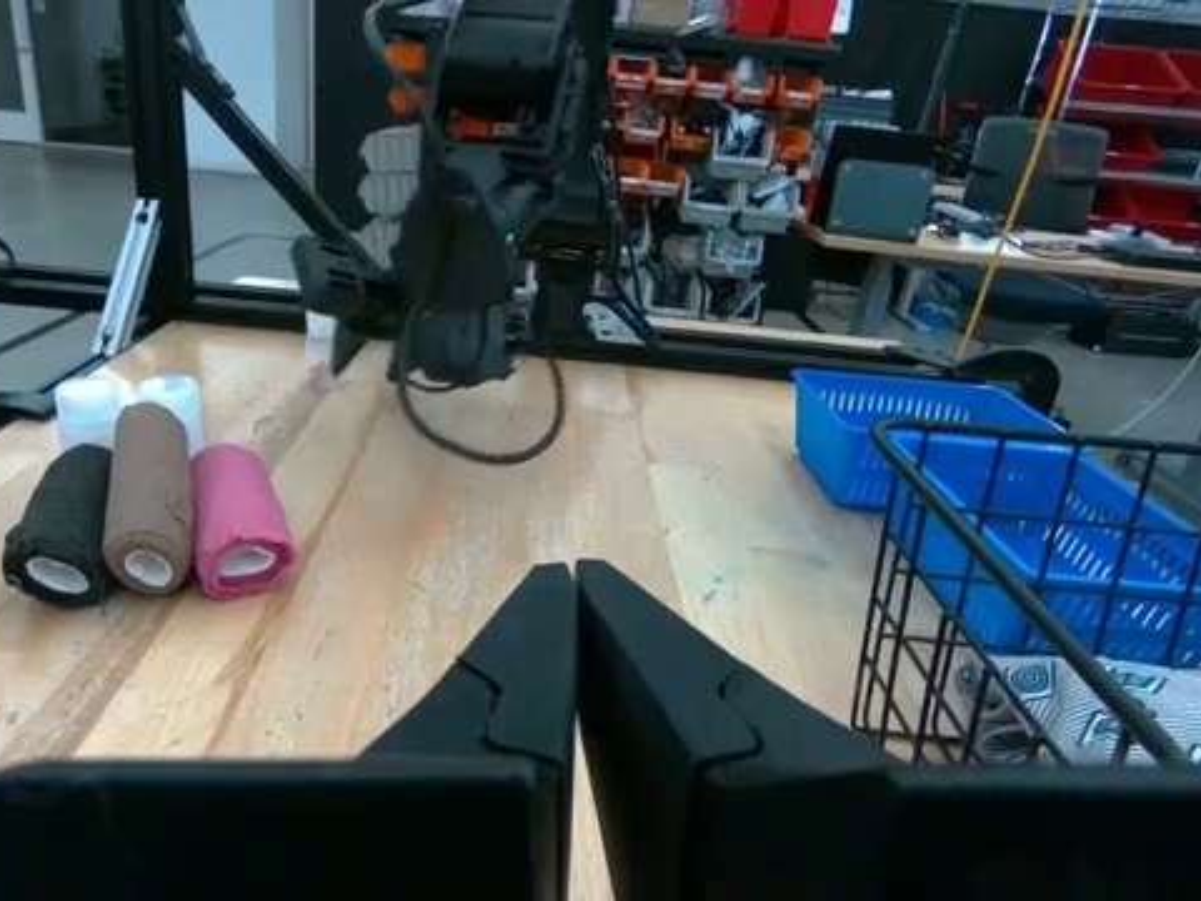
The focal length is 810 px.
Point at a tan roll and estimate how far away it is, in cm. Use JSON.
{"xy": [148, 496], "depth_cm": 36.9}
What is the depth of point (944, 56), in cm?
428.3
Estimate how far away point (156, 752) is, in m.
0.287
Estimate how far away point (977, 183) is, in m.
3.015
